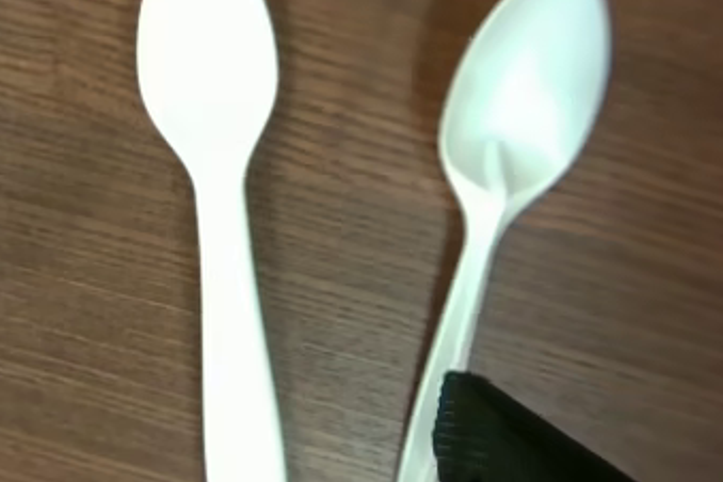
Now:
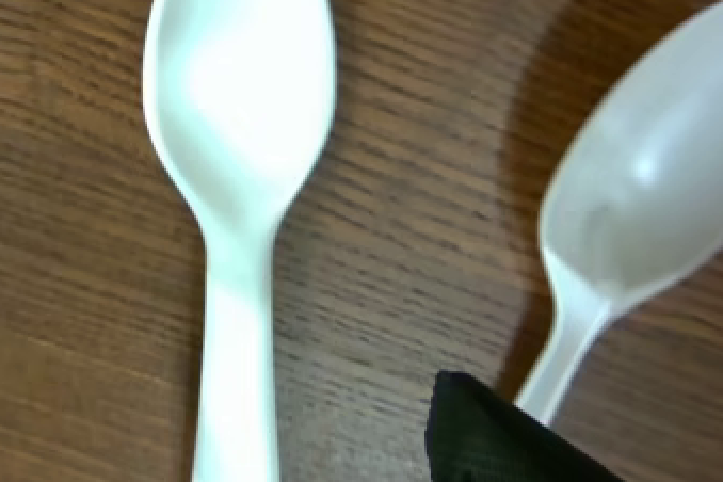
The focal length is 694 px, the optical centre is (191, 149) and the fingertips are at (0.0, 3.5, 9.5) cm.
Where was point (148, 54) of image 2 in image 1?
[139, 53]
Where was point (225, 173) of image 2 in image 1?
[203, 131]
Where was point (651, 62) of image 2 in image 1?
[493, 21]
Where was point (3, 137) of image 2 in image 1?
[39, 123]
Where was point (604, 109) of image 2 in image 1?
[466, 60]
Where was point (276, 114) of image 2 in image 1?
[235, 83]
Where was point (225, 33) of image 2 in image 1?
[192, 28]
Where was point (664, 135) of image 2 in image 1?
[515, 76]
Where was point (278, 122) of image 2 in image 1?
[238, 94]
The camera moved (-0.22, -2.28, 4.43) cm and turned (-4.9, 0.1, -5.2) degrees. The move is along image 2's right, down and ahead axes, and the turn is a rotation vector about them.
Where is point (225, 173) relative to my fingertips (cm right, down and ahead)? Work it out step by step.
Match in image 1: (203, 131)
Lens distortion: small
With the camera's turn undone = (203, 131) rotated by (4.9, -0.1, 5.2) degrees = (206, 73)
Parallax in y = 73 − 173 = -100 px
Pixels from centre = 73 − 149 = -76 px
Depth = (focal length × move down − pixels from centre × move ahead) / parallax = (694 × (-2.28) − (-76) × 4.43) / (-100) = (-1582.32 − (-336.68)) / (-100) = -1245.64 / (-100) = 12.5 cm
Right of the camera = (x − centre x) × depth / focal length = (225 − 191) × 12.5 / 694 = 0.6 cm
Down from the camera = (y − centre y) × depth / focal length = (173 − 149) × 12.5 / 694 = 0.4 cm
Offset = (right, down, depth) − fingertips = (0.6, 0.4, 12.5) − (0.0, 3.5, 9.5) = (0.6, -3.1, 3.0) cm
Is that point where the fingertips would close? no
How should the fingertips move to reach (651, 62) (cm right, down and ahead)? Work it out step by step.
Match in image 1: (493, 21)
Lens distortion: small
With the camera's turn undone = (493, 21) rotated by (4.9, -0.1, 5.2) degrees = (510, -13)
Parallax in x = 510 − 651 = -141 px
Pixels from centre = 510 − 191 = 319 px
Depth = (focal length × move right − pixels from centre × move ahead) / parallax = (694 × (-0.22) − 319 × 4.43) / (-141) = (-152.68 − 1413.17) / (-141) = -1565.85 / (-141) = 11.1 cm
Right of the camera = (x − centre x) × depth / focal length = (651 − 191) × 11.1 / 694 = 7.4 cm
Down from the camera = (y − centre y) × depth / focal length = (62 − 149) × 11.1 / 694 = -1.4 cm
Offset = (right, down, depth) − fingertips = (7.4, -1.4, 11.1) − (0.0, 3.5, 9.5) = (7.4, -4.9, 1.6) cm
Is that point where the fingertips would close? no
